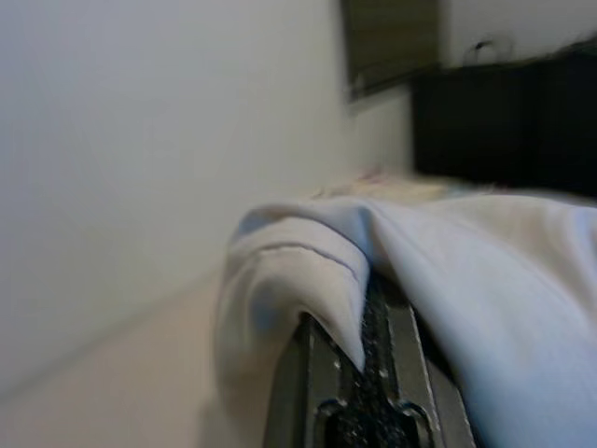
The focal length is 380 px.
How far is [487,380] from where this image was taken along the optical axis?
68 millimetres

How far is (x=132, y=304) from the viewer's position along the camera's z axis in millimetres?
870

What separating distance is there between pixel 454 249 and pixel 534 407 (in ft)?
0.118

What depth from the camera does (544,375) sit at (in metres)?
0.068

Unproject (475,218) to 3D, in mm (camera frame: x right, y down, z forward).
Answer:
(60, -3, 133)

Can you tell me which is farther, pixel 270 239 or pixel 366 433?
pixel 270 239

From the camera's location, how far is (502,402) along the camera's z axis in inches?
2.62

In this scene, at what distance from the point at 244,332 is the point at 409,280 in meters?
0.044

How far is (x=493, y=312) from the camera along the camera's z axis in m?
0.076

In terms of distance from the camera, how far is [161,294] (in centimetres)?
91.2

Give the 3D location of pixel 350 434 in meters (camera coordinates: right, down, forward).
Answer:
(0.008, 0.033, 0.061)

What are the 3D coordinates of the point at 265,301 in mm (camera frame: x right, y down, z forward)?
(-8, 17, 87)

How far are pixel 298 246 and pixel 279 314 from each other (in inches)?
0.61

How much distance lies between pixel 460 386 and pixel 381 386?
0.016 meters

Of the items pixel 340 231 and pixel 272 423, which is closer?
pixel 272 423

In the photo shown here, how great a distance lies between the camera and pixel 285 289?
8.1cm

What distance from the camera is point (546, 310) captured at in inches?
3.12

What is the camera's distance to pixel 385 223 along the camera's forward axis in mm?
88

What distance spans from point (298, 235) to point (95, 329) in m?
0.892
